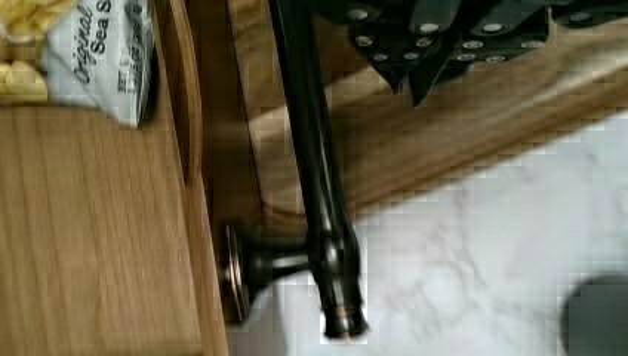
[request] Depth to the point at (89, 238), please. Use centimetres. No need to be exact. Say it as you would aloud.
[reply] thirty-one centimetres
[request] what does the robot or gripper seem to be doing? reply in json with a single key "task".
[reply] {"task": "opening or closing a wooden drawer or door by its dark handle"}
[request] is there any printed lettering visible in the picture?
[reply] yes, there is
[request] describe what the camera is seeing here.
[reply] a dark metal bar handle sticks out from a wooden front, with the black gripper fingers close by at the top. on the left, a bag of sea salt chips rests on a wooden surface. a pale, marbled surface shows at the lower right.
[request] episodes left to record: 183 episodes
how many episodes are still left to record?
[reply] 183 episodes
